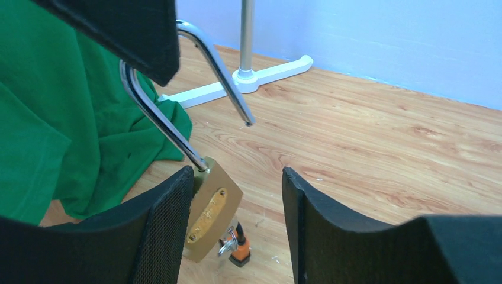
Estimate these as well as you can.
**Question:** I need to center on the padlock located at (213, 222). Shift left or right?
**Answer:** Easy: left.

